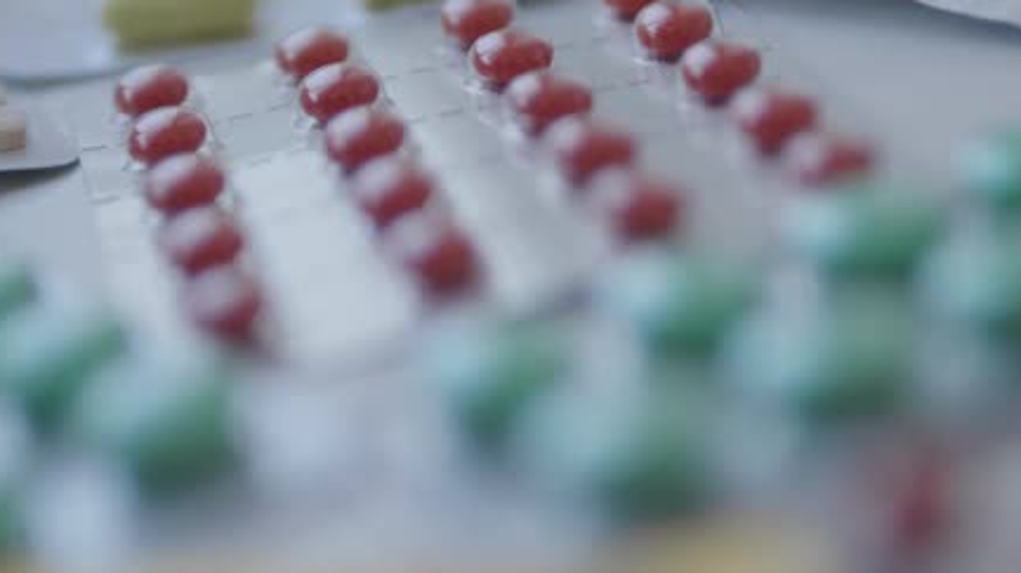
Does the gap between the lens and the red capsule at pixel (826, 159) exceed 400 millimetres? no
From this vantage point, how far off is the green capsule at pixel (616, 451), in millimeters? about 186 millimetres
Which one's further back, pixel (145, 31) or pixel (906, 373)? pixel (145, 31)
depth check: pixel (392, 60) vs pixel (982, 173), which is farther pixel (392, 60)
